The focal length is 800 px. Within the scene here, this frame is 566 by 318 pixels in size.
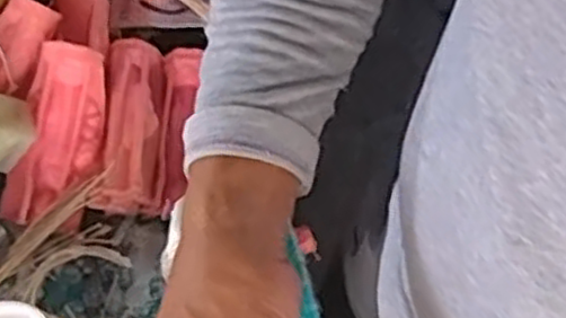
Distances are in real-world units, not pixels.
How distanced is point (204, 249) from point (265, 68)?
0.098 m

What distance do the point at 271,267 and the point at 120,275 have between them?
32.1 centimetres

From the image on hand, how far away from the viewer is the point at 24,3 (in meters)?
0.650

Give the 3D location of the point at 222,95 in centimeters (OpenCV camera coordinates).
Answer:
(-2.9, -3.1, 38.5)

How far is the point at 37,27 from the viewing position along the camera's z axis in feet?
2.147

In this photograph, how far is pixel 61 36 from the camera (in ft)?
2.199

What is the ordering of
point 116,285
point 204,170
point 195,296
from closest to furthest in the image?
point 195,296
point 204,170
point 116,285

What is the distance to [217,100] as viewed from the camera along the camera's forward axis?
0.384 m

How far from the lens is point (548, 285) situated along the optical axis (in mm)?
294

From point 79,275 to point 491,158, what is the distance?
0.433 m

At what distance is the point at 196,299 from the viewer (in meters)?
0.336

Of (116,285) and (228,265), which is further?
(116,285)

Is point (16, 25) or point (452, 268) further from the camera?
point (16, 25)

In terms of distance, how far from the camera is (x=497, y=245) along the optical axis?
30.2cm

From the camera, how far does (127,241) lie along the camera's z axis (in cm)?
66.3

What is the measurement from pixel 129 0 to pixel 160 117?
0.489 ft

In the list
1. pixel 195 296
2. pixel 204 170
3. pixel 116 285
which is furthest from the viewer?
pixel 116 285

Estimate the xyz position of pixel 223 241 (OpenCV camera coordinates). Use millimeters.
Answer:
(-26, 36, 348)

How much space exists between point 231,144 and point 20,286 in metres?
0.331

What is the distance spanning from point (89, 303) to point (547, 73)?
1.488 feet

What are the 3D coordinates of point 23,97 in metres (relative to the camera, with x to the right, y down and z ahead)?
(-0.223, -0.053, 0.666)

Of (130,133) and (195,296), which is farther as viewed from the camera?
(130,133)

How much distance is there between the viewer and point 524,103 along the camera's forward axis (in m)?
0.282
